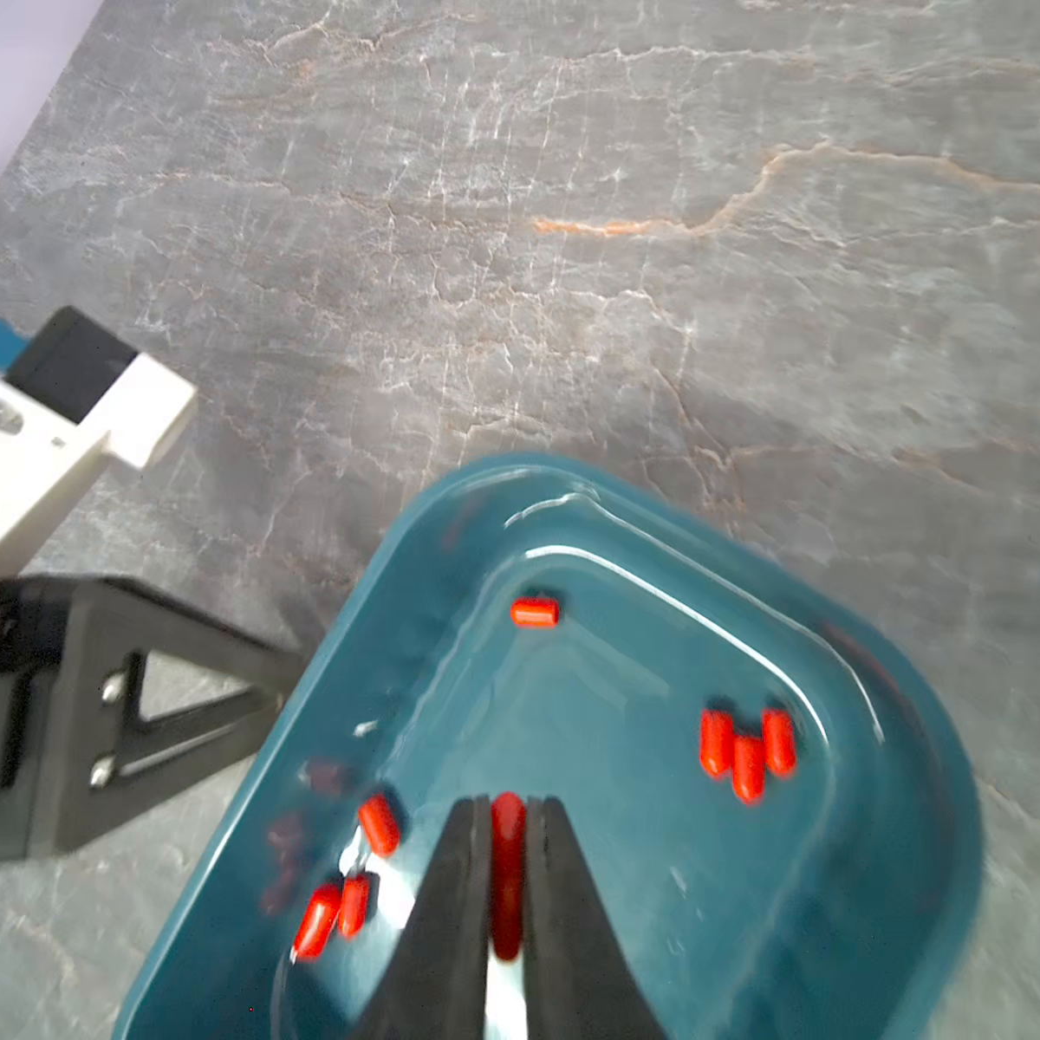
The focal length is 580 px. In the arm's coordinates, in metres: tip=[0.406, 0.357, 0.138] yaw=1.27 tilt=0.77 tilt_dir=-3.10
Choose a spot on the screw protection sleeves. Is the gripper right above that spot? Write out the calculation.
Screw protection sleeves: at (508, 836)
Where the gripper would land: (503, 839)
Gap right in the picture ~ 0.004 m
Gap up in the picture ~ 0.003 m
Picture right, in the arm's axes = (cos(yaw), sin(yaw)) = (cos(1.27), sin(1.27)) = (0.296, 0.955)
Picture up, in the arm's axes = (-sin(yaw), cos(yaw)) = (-0.955, 0.296)
Move = gap right * picture right + gap up * picture up = 0.004 * (0.296, 0.955) + 0.003 * (-0.955, 0.296) = (-0.002, 0.005) m
New position = tip + move = (0.406, 0.357) + (-0.002, 0.005) = (0.404, 0.362) m
Length of the move = sqrt((-0.002)**2 + 0.005**2) = 0.005 m
Lined up (within 0.02 m)? 0.005 < 0.02, so yes
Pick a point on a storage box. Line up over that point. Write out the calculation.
Storage box: at (934, 793)
Where the gripper would land: (503, 839)
Gap right in the picture ~ 0.082 m
Gap up in the picture ~ 0.001 m
Picture right, in the arm's axes = (cos(yaw), sin(yaw)) = (cos(1.27), sin(1.27)) = (0.296, 0.955)
Picture up, in the arm's axes = (-sin(yaw), cos(yaw)) = (-0.955, 0.296)
Move = gap right * picture right + gap up * picture up = 0.082 * (0.296, 0.955) + 0.001 * (-0.955, 0.296) = (0.023, 0.079) m
New position = tip + move = (0.406, 0.357) + (0.023, 0.079) = (0.429, 0.436) m
Length of the move = sqrt(0.023**2 + 0.079**2) = 0.082 m
Lined up to begin with (within 0.02 m)? 0.082 >= 0.02, so no
